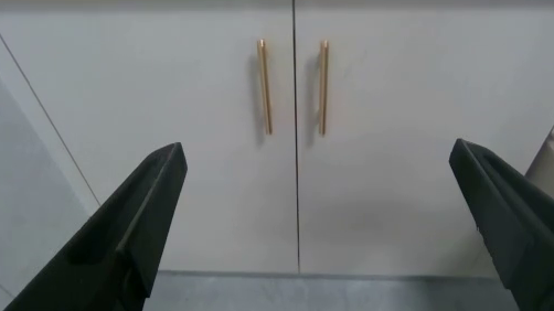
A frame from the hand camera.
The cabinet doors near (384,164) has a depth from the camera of 0.597 metres.
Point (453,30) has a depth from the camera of 0.438 metres.
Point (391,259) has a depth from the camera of 0.783 metres.
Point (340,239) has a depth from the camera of 0.743 metres.
